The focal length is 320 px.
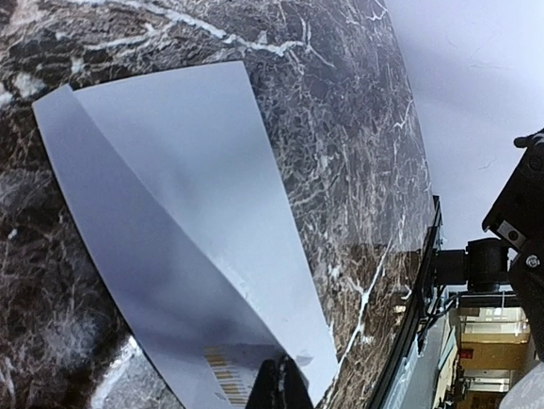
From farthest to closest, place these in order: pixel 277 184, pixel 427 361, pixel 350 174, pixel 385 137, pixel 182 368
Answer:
1. pixel 427 361
2. pixel 385 137
3. pixel 350 174
4. pixel 277 184
5. pixel 182 368

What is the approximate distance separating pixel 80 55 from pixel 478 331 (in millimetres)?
5761

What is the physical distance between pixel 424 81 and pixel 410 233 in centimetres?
33.4

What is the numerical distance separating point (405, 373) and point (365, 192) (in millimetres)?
266

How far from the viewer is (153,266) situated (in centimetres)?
9.4

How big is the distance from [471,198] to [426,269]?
0.884 ft

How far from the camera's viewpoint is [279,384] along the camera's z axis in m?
0.076

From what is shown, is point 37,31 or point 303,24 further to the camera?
point 303,24

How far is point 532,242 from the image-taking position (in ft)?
0.388

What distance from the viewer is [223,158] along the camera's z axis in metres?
0.142

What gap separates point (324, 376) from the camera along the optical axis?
0.210 meters

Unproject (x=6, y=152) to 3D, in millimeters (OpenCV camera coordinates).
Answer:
(-80, -15, 74)

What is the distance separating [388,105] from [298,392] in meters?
0.389

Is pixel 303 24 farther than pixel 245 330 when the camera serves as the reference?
Yes

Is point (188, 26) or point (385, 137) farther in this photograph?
point (385, 137)

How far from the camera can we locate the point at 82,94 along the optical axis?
94mm

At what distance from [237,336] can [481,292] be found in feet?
1.596

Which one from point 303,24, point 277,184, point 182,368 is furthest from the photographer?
point 303,24

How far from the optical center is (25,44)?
76 mm

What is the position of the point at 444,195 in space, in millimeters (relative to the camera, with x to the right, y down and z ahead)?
(383, -19, 648)

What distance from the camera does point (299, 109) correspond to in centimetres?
20.8

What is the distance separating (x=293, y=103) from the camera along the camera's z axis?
0.202m

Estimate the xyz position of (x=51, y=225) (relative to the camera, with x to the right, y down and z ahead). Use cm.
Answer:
(-6.9, 0.7, 8.5)
